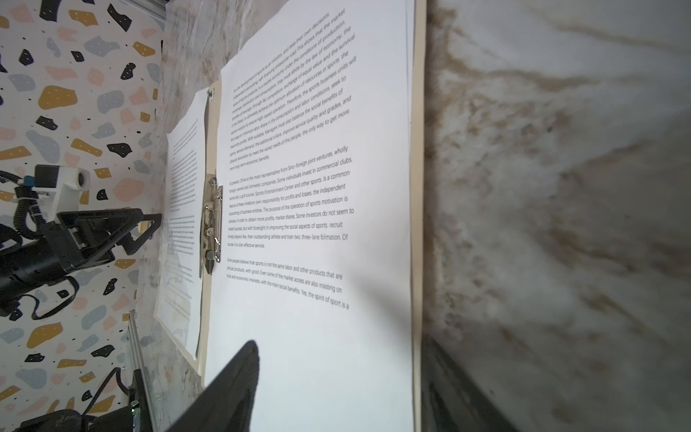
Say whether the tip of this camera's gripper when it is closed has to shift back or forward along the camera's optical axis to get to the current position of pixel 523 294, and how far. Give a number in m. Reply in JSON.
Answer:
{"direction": "back", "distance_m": 0.017}

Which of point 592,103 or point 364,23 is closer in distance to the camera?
point 592,103

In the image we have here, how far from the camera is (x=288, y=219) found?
6.42 inches

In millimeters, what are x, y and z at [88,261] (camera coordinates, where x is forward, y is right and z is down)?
(310, -323, 57)

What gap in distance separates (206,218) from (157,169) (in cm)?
34.9

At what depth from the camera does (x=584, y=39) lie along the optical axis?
71 mm

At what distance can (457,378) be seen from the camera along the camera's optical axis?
0.072m

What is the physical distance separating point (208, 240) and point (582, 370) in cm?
29.1

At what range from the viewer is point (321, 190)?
14.2cm

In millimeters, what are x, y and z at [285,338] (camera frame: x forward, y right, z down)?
(157, -36, 75)

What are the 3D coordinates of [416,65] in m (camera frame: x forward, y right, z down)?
(0.107, 0.034, -0.062)

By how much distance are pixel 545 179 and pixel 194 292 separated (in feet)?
1.091

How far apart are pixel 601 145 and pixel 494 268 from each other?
4.3 centimetres

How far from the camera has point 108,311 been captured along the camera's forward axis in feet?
2.078

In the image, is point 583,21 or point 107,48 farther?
point 107,48

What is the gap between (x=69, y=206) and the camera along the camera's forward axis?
34.0cm

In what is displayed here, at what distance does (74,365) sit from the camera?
0.609 meters

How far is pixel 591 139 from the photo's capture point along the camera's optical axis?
69 mm

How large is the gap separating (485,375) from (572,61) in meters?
0.097

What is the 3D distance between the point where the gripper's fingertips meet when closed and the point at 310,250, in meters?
0.062

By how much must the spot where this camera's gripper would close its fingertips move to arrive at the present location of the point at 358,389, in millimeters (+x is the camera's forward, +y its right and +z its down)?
(22, 10, 29)

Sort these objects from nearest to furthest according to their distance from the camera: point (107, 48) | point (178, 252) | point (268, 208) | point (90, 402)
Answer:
point (268, 208)
point (178, 252)
point (107, 48)
point (90, 402)

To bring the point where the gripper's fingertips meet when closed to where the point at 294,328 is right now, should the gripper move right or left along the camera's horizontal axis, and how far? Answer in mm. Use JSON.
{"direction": "left", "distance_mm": 28}

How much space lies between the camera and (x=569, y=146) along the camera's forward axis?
72 mm

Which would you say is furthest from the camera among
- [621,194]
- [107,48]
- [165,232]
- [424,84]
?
[107,48]

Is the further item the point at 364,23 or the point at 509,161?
the point at 364,23

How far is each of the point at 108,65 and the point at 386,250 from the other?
2.553 feet
